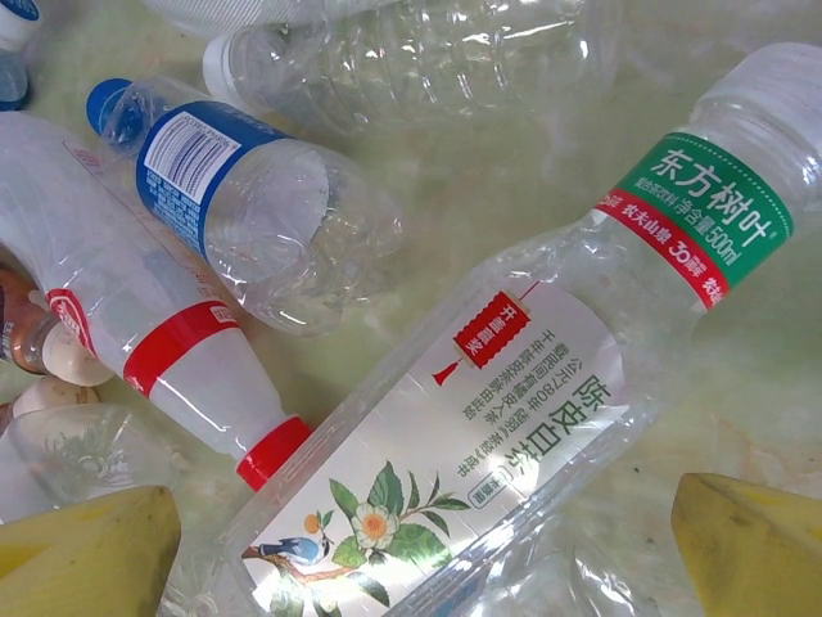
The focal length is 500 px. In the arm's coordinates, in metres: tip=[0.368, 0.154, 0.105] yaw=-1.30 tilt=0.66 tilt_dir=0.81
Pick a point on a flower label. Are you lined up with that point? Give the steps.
Flower label: pixel (506, 397)
Going straight down, the gripper lands at: (472, 471)
Gap right in the image ≈ 0.010 m
Gap up in the image ≈ 0.018 m
Image right, in the arm's axes = (cos(yaw), sin(yaw)) = (cos(-1.30), sin(-1.30)) = (0.267, -0.964)
Image up, in the arm's axes = (-sin(yaw), cos(yaw)) = (0.964, 0.267)
Move = gap right × image right + gap up × image up = 0.010 × (0.267, -0.964) + 0.018 × (0.964, 0.267) = (0.020, -0.005) m
New position = tip + move = (0.368, 0.154) + (0.020, -0.005) = (0.388, 0.149) m
Distance to move = √(0.020² + (-0.005)²) = 0.021 m
Lined up (within 0.02 m)? 0.021 ≥ 0.02, so no
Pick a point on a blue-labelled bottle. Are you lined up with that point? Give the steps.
Blue-labelled bottle: pixel (284, 215)
Going straight down, the gripper lands at: (472, 471)
Gap right in the image ≈ -0.059 m
Gap up in the image ≈ 0.075 m
Image right, in the arm's axes = (cos(yaw), sin(yaw)) = (cos(-1.30), sin(-1.30)) = (0.267, -0.964)
Image up, in the arm's axes = (-sin(yaw), cos(yaw)) = (0.964, 0.267)
Move = gap right × image right + gap up × image up = -0.059 × (0.267, -0.964) + 0.075 × (0.964, 0.267) = (0.057, 0.077) m
New position = tip + move = (0.368, 0.154) + (0.057, 0.077) = (0.425, 0.231) m
Distance to move = √(0.057² + 0.077²) = 0.096 m
Lined up (within 0.02 m)? 0.096 ≥ 0.02, so no
